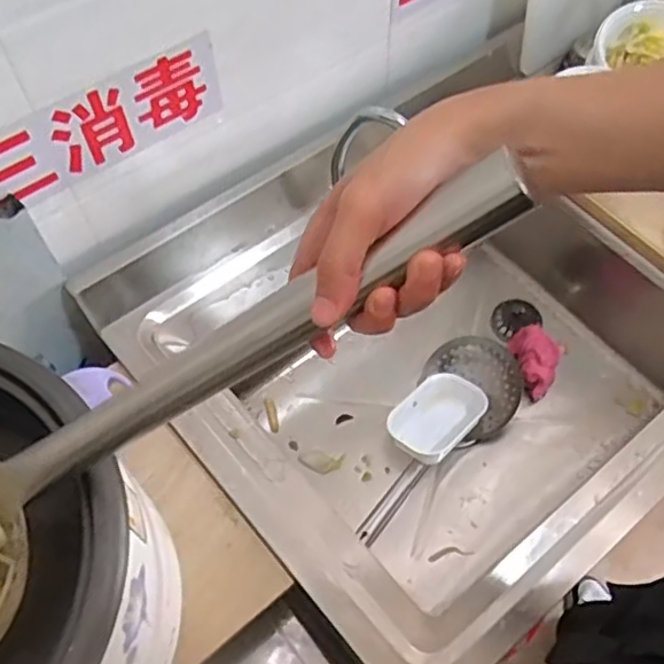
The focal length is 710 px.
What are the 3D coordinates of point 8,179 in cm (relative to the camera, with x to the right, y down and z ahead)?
(-30.9, -14.4, 71.6)

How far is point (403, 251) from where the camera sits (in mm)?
329

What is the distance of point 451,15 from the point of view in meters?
0.98

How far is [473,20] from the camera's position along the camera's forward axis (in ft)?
3.35

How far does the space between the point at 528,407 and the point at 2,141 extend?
0.70 meters

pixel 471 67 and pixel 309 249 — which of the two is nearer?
pixel 309 249

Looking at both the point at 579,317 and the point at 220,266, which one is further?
the point at 579,317

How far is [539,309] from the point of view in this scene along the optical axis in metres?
1.04

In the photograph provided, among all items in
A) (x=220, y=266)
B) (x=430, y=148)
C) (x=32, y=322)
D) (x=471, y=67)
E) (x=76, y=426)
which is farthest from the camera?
(x=471, y=67)

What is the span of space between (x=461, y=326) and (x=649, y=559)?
33.44 inches

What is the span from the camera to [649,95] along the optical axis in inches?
12.63

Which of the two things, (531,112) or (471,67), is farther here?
(471,67)

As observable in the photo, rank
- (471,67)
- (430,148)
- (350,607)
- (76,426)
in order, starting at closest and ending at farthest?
(430,148), (76,426), (350,607), (471,67)

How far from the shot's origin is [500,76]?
1.07 metres

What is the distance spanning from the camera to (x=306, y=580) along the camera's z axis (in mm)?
673

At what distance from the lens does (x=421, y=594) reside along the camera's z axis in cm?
82.9

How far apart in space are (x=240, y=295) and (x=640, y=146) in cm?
59.4

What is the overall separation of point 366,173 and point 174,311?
57.4 centimetres

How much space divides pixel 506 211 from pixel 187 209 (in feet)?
2.23

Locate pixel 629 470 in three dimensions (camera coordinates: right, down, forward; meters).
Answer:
(0.317, 0.148, 0.722)

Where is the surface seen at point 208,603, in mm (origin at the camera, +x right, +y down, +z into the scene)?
(-120, 267, 679)

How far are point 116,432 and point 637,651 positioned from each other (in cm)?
36.7

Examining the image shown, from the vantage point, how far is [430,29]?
0.98 meters
